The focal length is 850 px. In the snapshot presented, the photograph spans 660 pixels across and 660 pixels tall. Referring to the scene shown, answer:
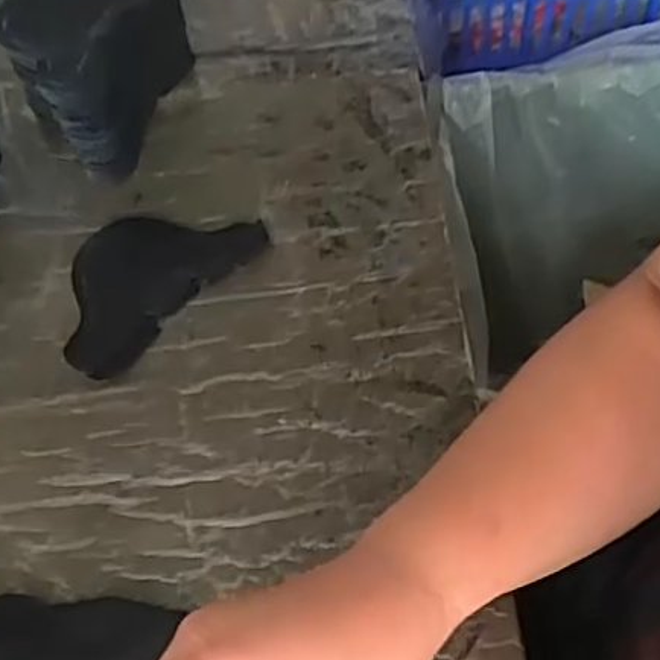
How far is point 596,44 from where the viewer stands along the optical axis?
767 mm

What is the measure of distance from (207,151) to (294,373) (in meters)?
0.202

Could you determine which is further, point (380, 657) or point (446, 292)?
point (446, 292)

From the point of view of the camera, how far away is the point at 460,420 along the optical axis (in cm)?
44.3

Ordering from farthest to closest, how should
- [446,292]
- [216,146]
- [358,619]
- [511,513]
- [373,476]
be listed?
[216,146]
[446,292]
[373,476]
[511,513]
[358,619]

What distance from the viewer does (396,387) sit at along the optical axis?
45.6 centimetres

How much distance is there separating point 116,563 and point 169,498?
42 mm

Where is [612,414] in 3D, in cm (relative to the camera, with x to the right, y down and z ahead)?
(11.7, 3.6, 35.1)

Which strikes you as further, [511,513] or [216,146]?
[216,146]

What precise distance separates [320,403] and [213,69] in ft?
1.000

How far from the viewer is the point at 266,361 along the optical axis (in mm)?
477

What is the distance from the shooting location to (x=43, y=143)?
0.615 meters

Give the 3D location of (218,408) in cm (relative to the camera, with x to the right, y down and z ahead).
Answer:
(-6.1, 4.3, 46.0)

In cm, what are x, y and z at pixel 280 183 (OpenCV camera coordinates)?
(-3.2, -9.2, 56.4)

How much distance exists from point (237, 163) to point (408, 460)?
257 mm

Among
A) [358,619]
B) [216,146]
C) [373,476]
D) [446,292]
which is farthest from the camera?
[216,146]

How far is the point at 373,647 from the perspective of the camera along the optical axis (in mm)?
281

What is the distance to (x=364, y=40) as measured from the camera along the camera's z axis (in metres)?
0.653

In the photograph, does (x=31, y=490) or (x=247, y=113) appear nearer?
(x=31, y=490)

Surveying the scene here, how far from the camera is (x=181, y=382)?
0.473 metres

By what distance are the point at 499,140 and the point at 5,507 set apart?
53.6 cm

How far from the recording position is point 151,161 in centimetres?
59.0

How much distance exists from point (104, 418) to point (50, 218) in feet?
0.551
